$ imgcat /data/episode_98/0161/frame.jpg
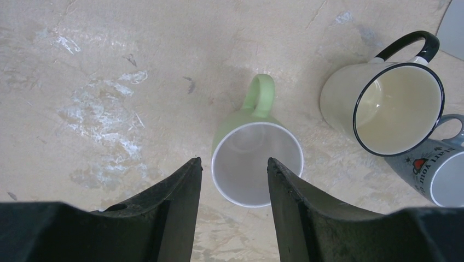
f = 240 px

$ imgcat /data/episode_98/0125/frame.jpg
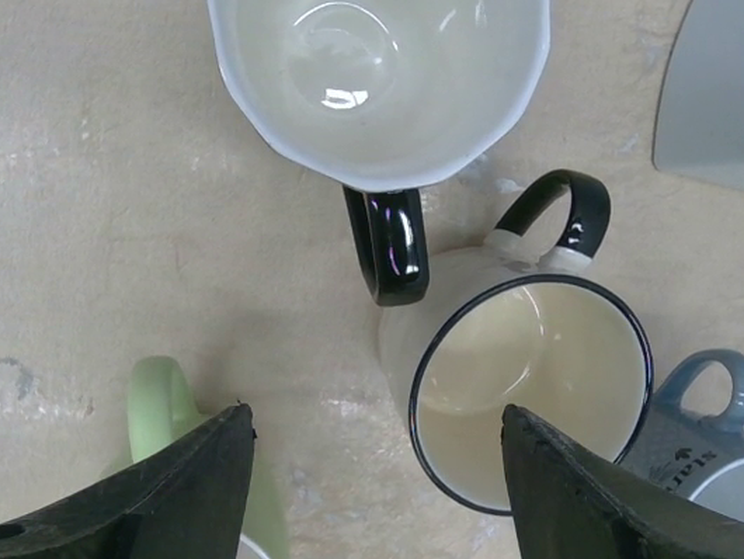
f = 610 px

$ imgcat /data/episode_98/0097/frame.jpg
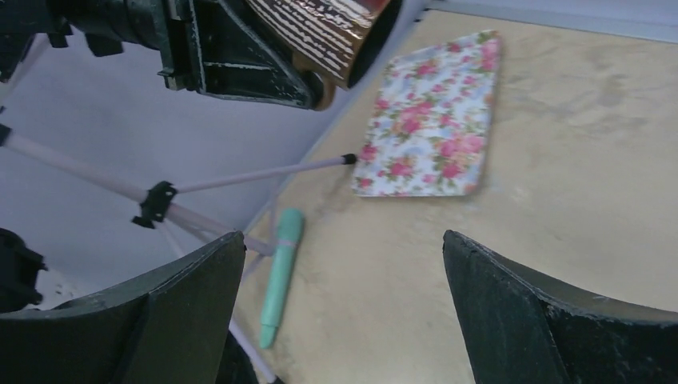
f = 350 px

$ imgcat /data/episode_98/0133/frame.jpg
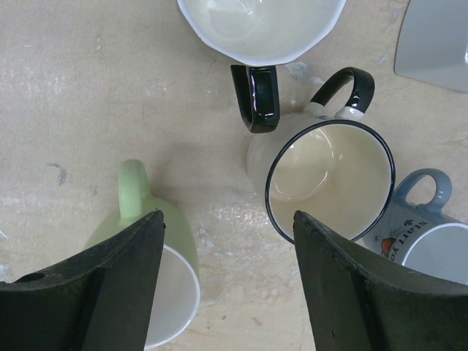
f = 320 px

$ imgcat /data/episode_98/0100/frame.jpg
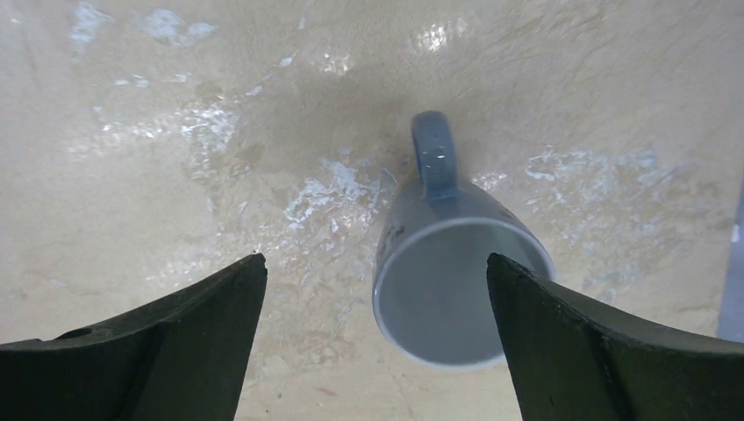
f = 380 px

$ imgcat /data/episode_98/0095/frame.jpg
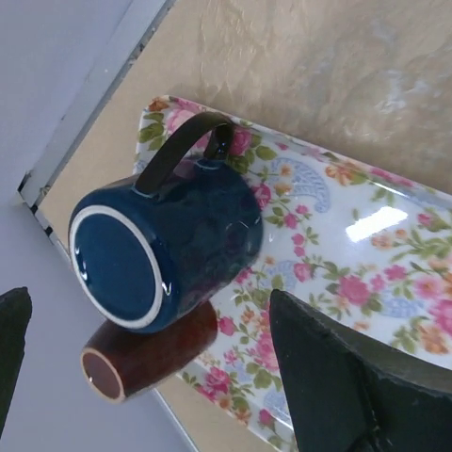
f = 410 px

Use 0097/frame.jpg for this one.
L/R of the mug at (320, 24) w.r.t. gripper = left
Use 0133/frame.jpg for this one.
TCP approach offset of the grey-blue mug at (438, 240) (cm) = 6.1
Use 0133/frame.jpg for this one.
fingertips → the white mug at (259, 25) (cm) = 18.0
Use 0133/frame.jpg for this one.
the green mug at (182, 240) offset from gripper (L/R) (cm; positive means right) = -3.0
